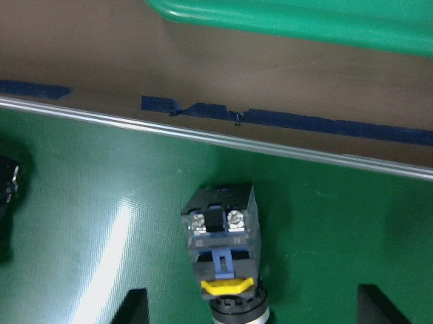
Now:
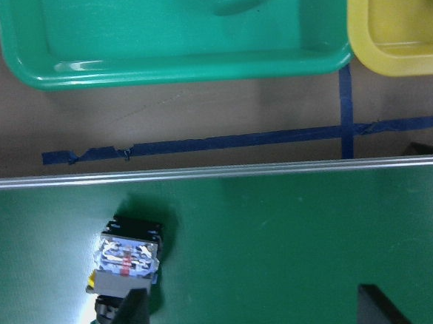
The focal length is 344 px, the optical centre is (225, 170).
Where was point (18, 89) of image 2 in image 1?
[133, 14]
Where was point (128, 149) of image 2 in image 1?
[242, 113]
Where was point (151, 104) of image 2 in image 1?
[283, 65]
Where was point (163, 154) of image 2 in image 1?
[281, 127]
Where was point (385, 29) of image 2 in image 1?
out of view
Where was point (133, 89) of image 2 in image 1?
[267, 43]
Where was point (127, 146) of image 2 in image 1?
[241, 110]
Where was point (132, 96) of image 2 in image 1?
[264, 51]
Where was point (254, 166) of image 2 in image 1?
[417, 168]
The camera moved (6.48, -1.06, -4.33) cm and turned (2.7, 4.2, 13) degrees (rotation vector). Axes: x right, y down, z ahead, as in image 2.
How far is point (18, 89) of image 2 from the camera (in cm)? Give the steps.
Same point in image 1: (133, 14)
Lens distortion: small
Without the rotation = (133, 14) rotated by (-2.7, -4.2, -13) degrees = (76, 57)
Shift in x = 76 - 18 = 58 px
Pixels from centre = 76 - 225 = -149 px
Depth = (focal length * move right - pixels from centre * move ahead) / shift = (344 * 6.48 - (-149) * (-4.33)) / 58 = (2229.12 - 645.17) / 58 = 1583.95 / 58 = 27.3 cm
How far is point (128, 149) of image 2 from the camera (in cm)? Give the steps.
Same point in image 1: (242, 113)
Lens distortion: small
Without the rotation = (242, 113) rotated by (-2.7, -4.2, -13) degrees = (206, 130)
Shift in x = 206 - 128 = 78 px
Pixels from centre = 206 - 225 = -19 px
Depth = (focal length * move right - pixels from centre * move ahead) / shift = (344 * 6.48 - (-19) * (-4.33)) / 78 = (2229.12 - 82.27) / 78 = 2146.85 / 78 = 27.5 cm
